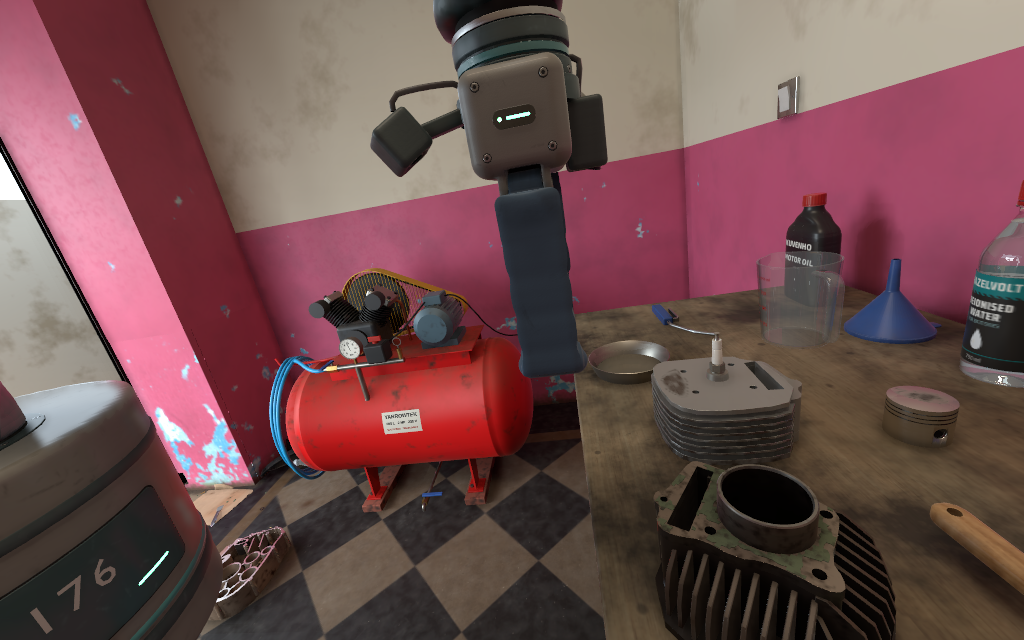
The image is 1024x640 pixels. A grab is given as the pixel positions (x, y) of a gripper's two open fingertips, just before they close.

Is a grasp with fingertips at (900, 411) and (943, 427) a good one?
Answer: No

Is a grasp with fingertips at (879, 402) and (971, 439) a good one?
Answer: Yes

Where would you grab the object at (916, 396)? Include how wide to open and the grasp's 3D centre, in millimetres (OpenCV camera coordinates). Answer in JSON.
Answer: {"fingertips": [[870, 410], [970, 431]], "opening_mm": 77, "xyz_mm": [450, 112, 433]}

